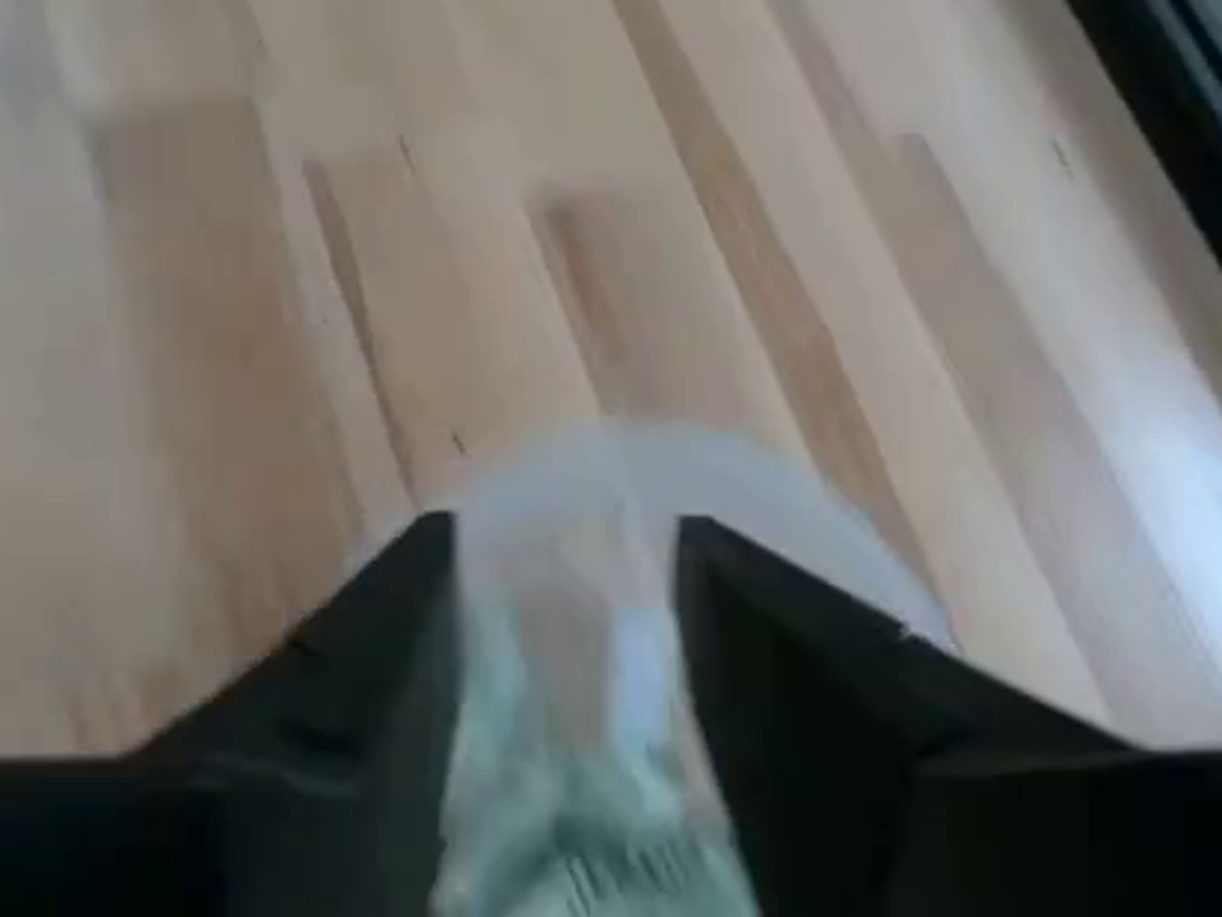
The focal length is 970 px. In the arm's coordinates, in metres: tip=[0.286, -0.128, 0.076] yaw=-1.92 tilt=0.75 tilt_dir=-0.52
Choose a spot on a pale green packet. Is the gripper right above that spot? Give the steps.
Pale green packet: pixel (573, 838)
Where the gripper would land: (469, 642)
Offset right in the picture: about 0.019 m
Offset up in the picture: about -0.035 m
Picture right, in the arm's axes = (cos(yaw), sin(yaw)) = (cos(-1.92), sin(-1.92)) = (-0.342, -0.940)
Picture up, in the arm's axes = (-sin(yaw), cos(yaw)) = (0.940, -0.342)
Move = offset right * picture right + offset up * picture up = 0.019 * (-0.342, -0.940) + (-0.035) * (0.940, -0.342) = (-0.039, -0.006) m
Target = tip + move = (0.286, -0.128) + (-0.039, -0.006) = (0.247, -0.134) m
Length of the move = sqrt((-0.039)^2 + (-0.006)^2) = 0.039 m
Lined up (within 0.02 m)? 0.039 >= 0.02, so no
